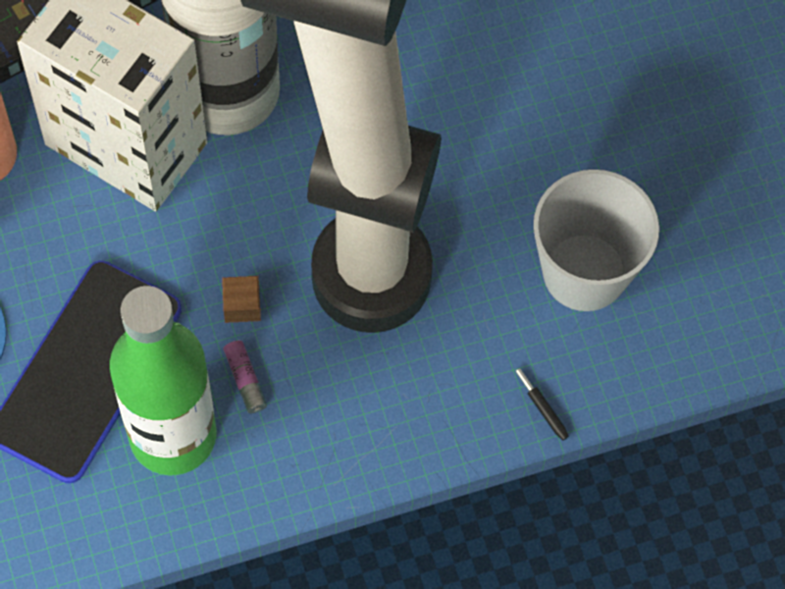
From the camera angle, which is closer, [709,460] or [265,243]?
[265,243]

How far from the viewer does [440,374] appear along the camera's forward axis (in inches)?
63.99

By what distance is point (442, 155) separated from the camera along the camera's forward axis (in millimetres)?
1687

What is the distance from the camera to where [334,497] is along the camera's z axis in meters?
1.591

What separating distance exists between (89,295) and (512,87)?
342mm

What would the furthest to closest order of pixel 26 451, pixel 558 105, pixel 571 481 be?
pixel 571 481, pixel 558 105, pixel 26 451

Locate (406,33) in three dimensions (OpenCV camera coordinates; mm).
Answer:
(10, -191, 1724)

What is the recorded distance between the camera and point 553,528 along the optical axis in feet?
8.149

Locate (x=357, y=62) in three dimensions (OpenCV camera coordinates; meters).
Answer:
(-0.017, -0.115, 1.165)

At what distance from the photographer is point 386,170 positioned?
1392 mm

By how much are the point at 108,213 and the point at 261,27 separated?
0.627ft

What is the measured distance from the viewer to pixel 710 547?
2479mm

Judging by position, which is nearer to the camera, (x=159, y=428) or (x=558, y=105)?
(x=159, y=428)

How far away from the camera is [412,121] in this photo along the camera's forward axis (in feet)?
5.568

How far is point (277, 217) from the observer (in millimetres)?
1667

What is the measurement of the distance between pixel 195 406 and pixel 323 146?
0.615ft

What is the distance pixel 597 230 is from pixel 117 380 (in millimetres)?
380
